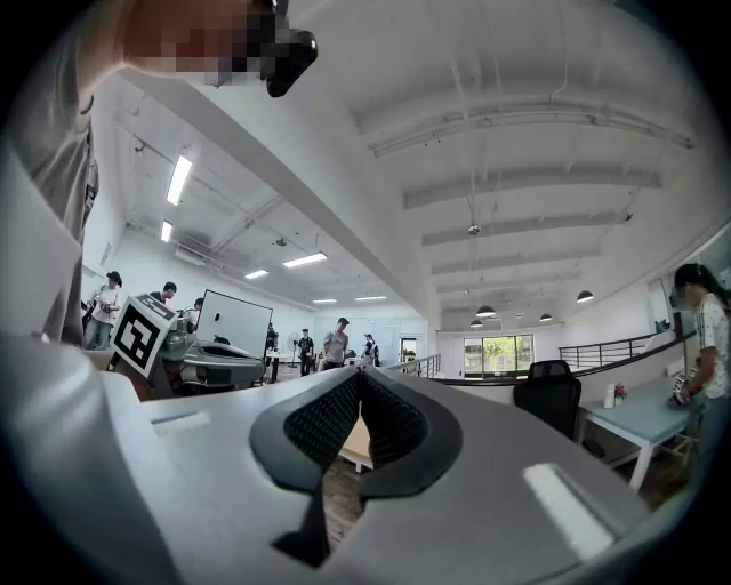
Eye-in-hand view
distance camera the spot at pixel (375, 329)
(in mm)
roughly 6481 mm

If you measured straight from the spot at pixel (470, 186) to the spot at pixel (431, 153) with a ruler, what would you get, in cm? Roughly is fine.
roughly 87 cm

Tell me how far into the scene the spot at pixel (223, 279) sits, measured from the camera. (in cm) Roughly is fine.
roughly 479 cm

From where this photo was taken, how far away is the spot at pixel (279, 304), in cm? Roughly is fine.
roughly 631 cm

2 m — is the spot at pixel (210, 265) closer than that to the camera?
no

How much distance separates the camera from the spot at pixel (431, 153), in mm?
roughly 1962 mm

